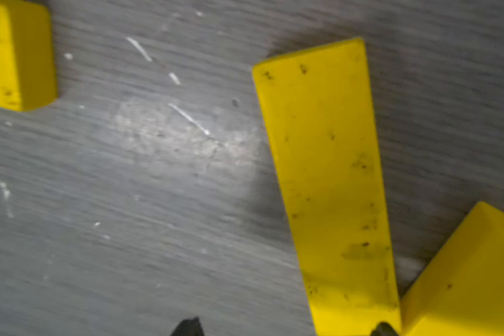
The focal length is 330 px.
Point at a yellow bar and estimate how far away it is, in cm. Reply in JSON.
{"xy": [314, 90], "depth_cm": 8.8}
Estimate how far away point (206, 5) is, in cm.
9.7
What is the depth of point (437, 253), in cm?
11.4
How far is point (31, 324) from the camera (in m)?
0.17
